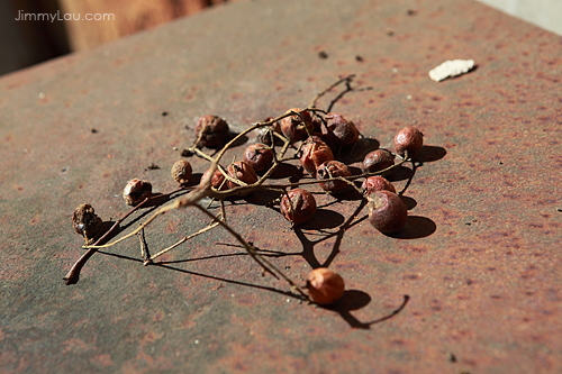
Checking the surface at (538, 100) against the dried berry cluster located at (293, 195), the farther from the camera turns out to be the surface at (538, 100).
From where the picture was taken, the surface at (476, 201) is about 0.124 meters away.
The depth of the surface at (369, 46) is 0.183 meters.
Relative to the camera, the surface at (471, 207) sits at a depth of 0.123 meters.
